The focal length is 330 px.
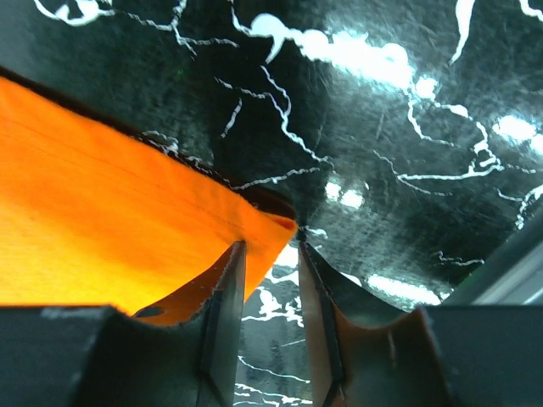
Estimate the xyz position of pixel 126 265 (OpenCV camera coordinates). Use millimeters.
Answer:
(-71, 28, 159)

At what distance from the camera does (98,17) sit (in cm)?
10.2

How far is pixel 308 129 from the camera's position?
123 mm

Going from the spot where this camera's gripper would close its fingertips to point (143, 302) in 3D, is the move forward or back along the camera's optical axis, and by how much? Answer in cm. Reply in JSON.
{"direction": "forward", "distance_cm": 2.5}

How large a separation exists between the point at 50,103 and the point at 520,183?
18.3 centimetres

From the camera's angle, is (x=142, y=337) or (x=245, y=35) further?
(x=245, y=35)

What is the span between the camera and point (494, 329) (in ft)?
0.108

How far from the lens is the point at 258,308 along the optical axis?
0.180m

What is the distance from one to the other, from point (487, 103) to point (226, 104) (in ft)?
0.306

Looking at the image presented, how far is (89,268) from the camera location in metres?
0.160

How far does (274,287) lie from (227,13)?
12.3 cm

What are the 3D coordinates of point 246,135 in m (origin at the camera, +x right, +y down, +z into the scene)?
(-0.011, -0.027, 0.124)

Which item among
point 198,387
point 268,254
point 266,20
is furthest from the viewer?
point 268,254

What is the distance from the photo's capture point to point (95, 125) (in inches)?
4.67

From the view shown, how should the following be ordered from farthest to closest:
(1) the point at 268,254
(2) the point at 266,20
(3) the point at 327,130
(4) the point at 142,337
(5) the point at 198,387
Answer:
1. (1) the point at 268,254
2. (3) the point at 327,130
3. (2) the point at 266,20
4. (5) the point at 198,387
5. (4) the point at 142,337

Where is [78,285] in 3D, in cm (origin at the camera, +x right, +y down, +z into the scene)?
(-10.0, 4.0, 16.7)

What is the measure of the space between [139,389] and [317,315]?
52 mm

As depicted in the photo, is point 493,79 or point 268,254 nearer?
point 493,79

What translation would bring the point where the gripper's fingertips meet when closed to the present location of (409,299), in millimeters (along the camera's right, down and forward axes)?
(74, 30, 29)

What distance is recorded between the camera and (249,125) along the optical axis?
12.2 cm

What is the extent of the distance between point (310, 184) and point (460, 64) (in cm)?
6.7

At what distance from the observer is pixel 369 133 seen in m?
0.124

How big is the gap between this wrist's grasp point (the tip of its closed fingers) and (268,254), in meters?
0.004

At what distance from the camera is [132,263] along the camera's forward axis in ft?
0.519

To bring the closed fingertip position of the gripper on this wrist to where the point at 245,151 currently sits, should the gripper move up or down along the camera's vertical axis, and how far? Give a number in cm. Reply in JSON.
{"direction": "up", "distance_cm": 4.1}

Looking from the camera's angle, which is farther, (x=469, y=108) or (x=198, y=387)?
(x=469, y=108)

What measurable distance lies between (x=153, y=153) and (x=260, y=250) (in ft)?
0.202
